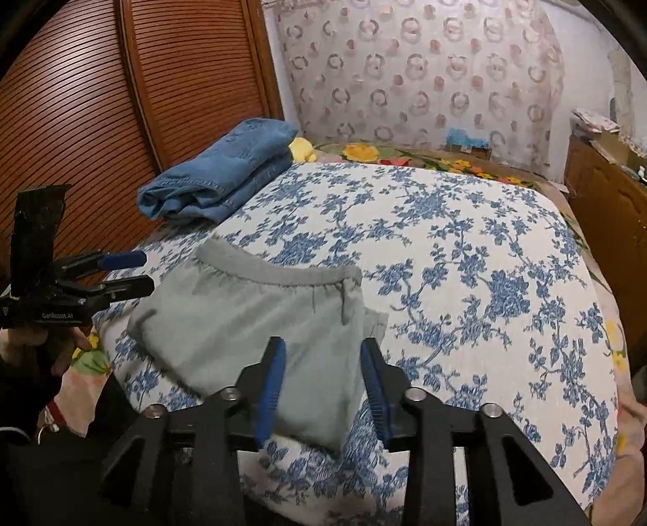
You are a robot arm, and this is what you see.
The image puts the flowered bedspread at [473, 265] at a depth of 9.1 inches.
The image puts pixel [352, 486] at a depth of 4.5 inches.
The image puts pixel [318, 161] at a depth of 49.7 inches.
The image puts pixel [367, 79] at a depth of 64.9 inches.
The image puts pixel [431, 226] at a depth of 11.3 inches.
The image puts pixel [275, 164] at a depth of 18.2 inches.
